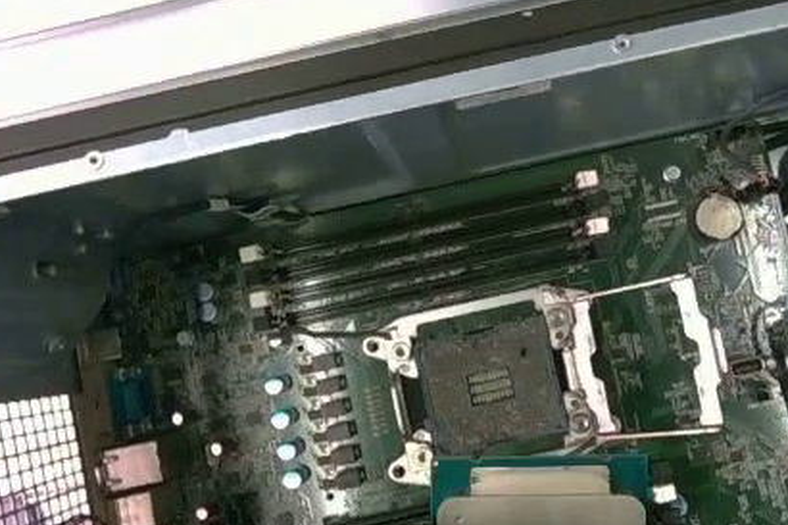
If the photo were mistakenly rotated 180 degrees and then flipped top-to-bottom, which side of centre would the circuit board located at (233,366) be on, right or left? Format: JSON
=> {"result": "right"}
Hooking the circuit board located at (233,366) and towing it leftward across the picture would take it which way, toward the centre or away from the centre? Format: JSON
=> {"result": "away from the centre"}
